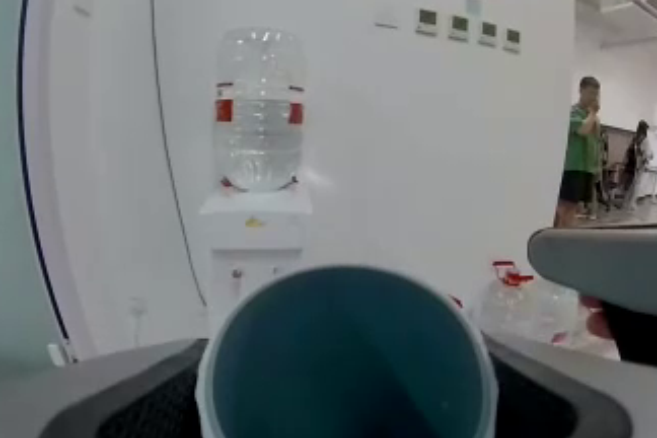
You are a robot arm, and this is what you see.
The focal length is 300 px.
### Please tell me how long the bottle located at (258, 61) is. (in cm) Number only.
44.0

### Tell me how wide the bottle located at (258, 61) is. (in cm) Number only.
23.1

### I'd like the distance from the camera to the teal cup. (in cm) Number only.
10.3

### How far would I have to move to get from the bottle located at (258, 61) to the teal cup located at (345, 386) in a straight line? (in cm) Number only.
77.9

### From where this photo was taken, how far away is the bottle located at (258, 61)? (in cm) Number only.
74.2

